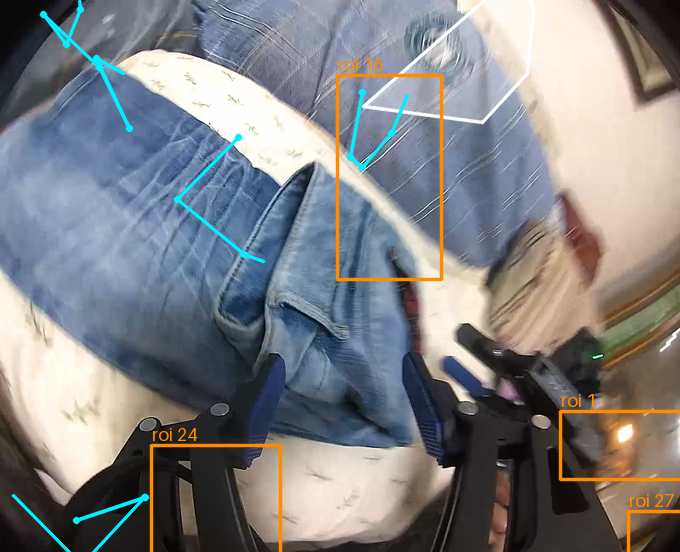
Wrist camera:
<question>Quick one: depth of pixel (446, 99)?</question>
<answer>0.344 meters</answer>
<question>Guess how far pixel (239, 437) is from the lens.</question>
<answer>0.062 meters</answer>
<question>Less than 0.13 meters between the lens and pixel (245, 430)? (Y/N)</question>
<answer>Y</answer>
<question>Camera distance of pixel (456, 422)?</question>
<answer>0.069 meters</answer>
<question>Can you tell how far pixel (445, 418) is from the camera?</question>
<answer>0.072 meters</answer>
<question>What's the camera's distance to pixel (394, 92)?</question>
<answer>0.338 meters</answer>
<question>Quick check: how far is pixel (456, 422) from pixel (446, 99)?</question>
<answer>0.479 meters</answer>
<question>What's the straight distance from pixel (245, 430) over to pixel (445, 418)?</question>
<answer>0.061 meters</answer>
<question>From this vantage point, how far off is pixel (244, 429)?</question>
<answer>0.065 meters</answer>
